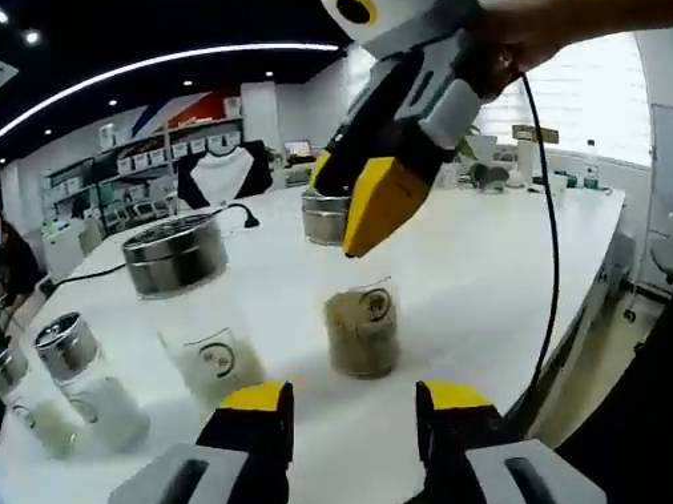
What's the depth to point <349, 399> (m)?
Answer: The camera is 0.161 m from point <349, 399>.
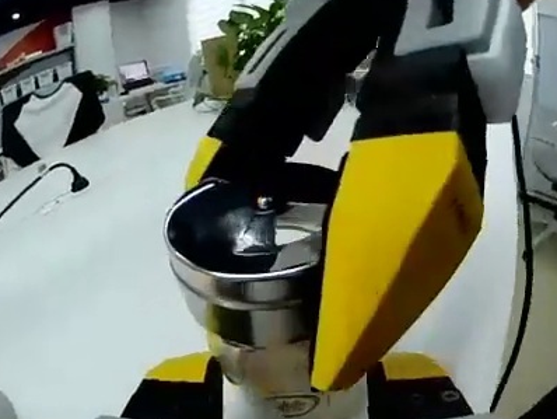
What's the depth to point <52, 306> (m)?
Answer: The camera is 0.206 m from point <52, 306>.
